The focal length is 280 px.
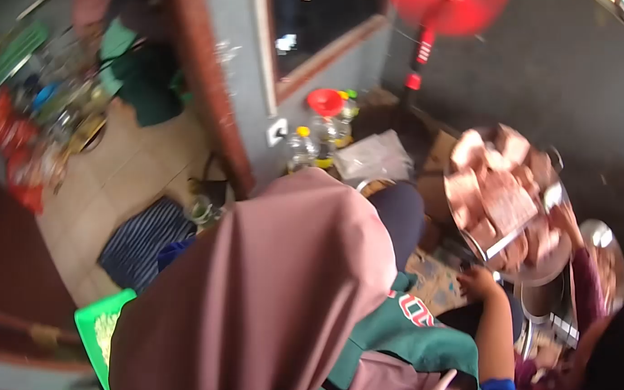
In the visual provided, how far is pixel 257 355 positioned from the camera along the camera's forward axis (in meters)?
0.11

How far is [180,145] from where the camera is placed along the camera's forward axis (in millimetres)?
1105

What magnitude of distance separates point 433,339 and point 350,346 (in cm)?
11.1

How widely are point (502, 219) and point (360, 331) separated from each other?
2.233ft

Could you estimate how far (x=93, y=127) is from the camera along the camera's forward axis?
1.07 m

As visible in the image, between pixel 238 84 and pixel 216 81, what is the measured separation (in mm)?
69

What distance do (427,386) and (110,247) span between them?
1108 mm

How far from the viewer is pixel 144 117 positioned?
110.9cm

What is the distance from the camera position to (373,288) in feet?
0.43

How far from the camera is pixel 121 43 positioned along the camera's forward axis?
0.92 m

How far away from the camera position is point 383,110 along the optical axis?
3.651 feet

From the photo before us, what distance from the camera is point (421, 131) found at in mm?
1229

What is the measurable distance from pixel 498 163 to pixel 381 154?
499 mm

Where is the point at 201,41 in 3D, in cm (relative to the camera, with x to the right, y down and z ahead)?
(-20.7, -28.4, 43.6)

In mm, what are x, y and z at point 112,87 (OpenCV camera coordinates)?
(-981, -512, 1040)

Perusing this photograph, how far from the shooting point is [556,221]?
667 millimetres

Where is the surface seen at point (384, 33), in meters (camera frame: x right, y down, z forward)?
(0.316, -0.693, 1.035)
